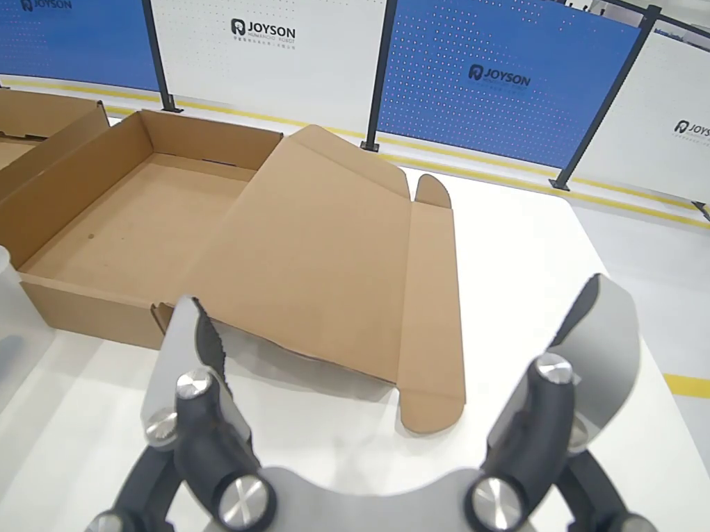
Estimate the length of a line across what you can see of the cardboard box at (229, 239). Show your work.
Real size ≈ 48.6 cm
Edge pixels: (30, 181), (459, 306)
Apparent size = sqrt((459 - 30)^2 + (306 - 181)^2) = 447 px
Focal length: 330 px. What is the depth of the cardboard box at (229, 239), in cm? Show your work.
Depth = focal length * real size / apparent size = 330 * 48.6 / 447 = 35.9 cm
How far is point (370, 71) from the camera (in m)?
2.14
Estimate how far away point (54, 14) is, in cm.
195.6
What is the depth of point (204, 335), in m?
0.10
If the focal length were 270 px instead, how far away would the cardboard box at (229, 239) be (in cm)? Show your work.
Depth = focal length * real size / apparent size = 270 * 48.6 / 447 = 29.4 cm
